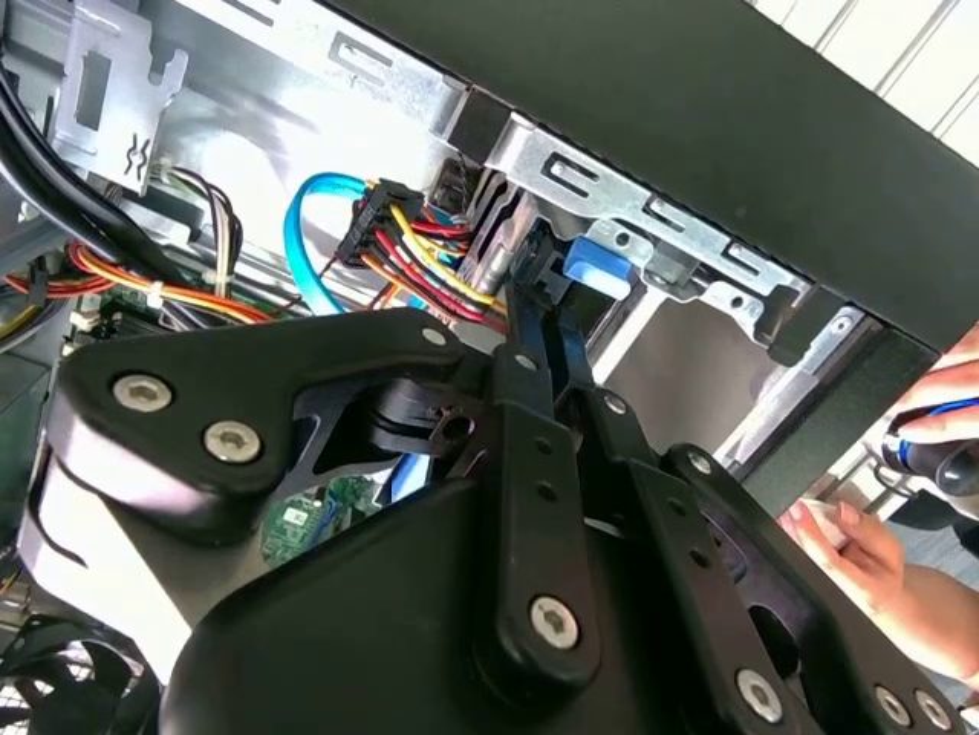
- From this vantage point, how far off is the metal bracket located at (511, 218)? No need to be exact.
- 17 centimetres
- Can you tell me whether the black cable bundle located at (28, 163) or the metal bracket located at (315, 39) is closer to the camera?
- The metal bracket
